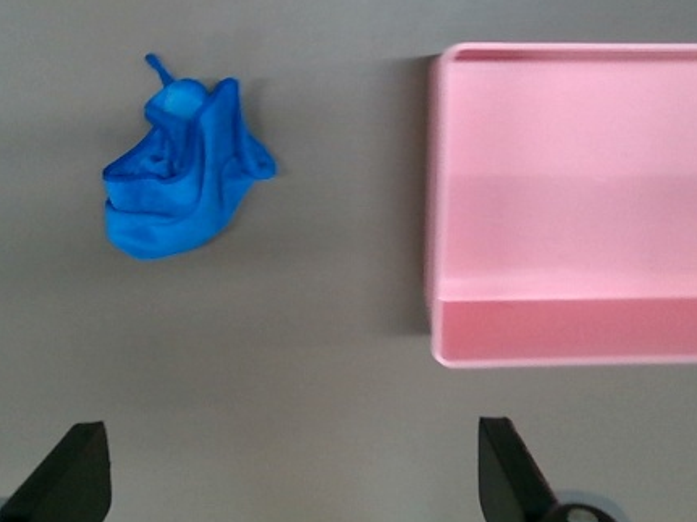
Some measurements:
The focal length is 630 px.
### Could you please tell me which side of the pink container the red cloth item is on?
The cloth item is blue, and it's on the left.

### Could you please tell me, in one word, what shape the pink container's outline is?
Rectangular

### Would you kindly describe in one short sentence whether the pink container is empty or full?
The part of the pink container in view is empty.

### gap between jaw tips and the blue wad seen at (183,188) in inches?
14.2 inches.

